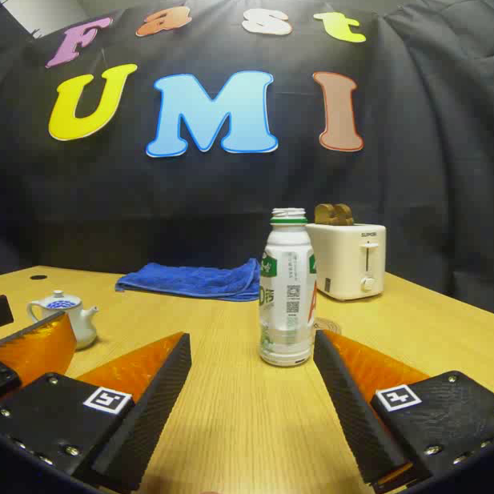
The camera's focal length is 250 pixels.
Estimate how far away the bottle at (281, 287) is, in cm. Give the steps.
True size ≈ 5.7 cm
Edge pixels: (259, 287), (315, 287)
Apparent size = 315 - 259 = 56 px
Distance from the camera = focal length · true size / apparent size = 250 · 5.7 / 56 = 25.4 cm
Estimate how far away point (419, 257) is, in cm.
64.2
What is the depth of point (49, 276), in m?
0.545
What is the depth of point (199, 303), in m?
0.472
